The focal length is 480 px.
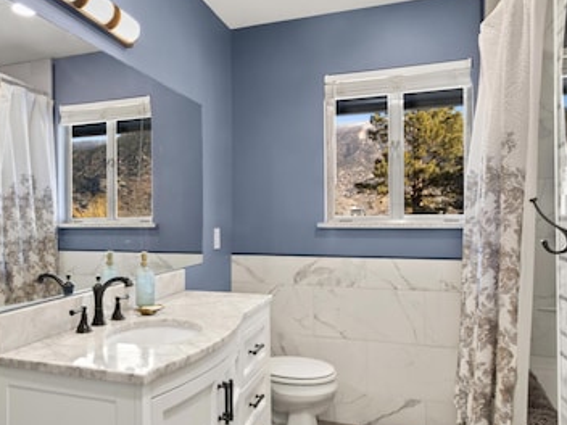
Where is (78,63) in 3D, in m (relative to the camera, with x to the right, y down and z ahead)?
(-0.74, -0.53, 1.66)

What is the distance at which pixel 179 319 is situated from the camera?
1749mm

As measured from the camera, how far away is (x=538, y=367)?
2313 mm

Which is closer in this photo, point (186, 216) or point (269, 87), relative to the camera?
point (186, 216)

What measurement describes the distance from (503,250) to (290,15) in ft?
6.12

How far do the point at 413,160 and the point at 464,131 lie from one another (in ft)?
0.99

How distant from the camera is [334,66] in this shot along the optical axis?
122 inches

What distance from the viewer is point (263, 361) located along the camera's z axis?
2.12m

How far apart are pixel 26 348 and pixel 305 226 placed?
6.68 feet

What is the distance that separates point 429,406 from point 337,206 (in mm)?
1274

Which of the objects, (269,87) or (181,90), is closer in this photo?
(181,90)

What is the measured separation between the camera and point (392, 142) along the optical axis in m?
3.07

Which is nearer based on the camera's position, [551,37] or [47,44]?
[47,44]

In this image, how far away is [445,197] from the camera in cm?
299

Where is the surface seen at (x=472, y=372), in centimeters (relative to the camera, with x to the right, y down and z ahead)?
(81, 72, 226)

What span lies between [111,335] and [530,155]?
5.72ft

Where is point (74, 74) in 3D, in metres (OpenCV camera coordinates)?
(-0.75, -0.49, 1.65)

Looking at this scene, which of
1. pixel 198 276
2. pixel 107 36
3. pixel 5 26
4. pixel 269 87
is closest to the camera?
pixel 5 26

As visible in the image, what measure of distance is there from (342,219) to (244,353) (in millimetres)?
1431

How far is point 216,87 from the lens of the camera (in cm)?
299

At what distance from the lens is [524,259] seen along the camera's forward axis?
6.85ft

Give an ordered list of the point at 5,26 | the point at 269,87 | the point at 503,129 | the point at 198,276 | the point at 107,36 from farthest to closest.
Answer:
the point at 269,87 > the point at 198,276 > the point at 503,129 > the point at 107,36 > the point at 5,26

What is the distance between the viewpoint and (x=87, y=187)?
175 cm
